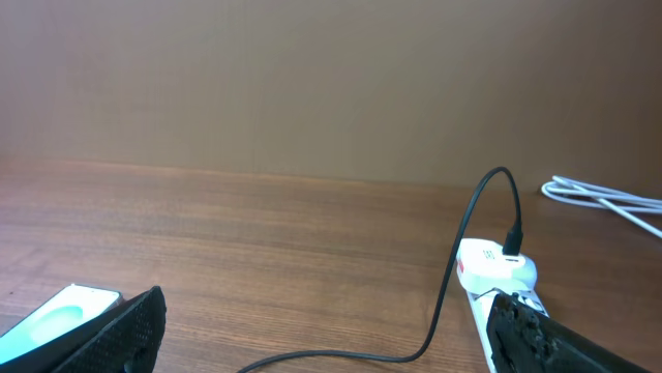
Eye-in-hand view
Counting only the direction the gripper points, the socket at pixel (x=497, y=266) is ahead of the jaw tips by 7.7 in.
I need to move sideways to line up with the socket at pixel (x=497, y=266), and the move is 6.5 in right.
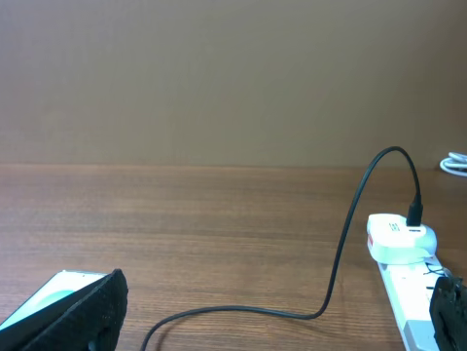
Counting only the direction the gripper points, the socket at pixel (x=412, y=293) is ahead of the jaw tips by 6.4 in.
I need to move sideways to line up with the white adapter at pixel (x=399, y=237), and the move is 5.0 in right.
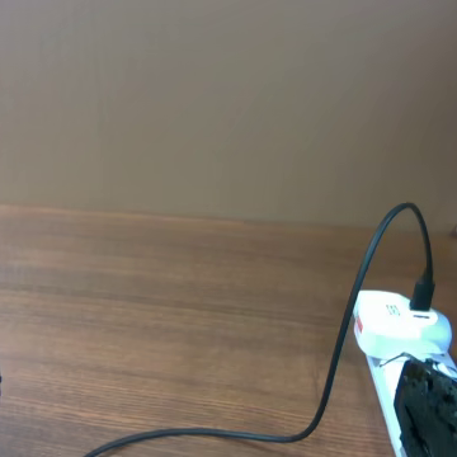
Counting only the direction the gripper points, the socket at pixel (x=394, y=326) is ahead of the jaw tips by 7.7 in.
I need to move sideways to line up with the socket at pixel (x=394, y=326), and the move is 6.1 in right.
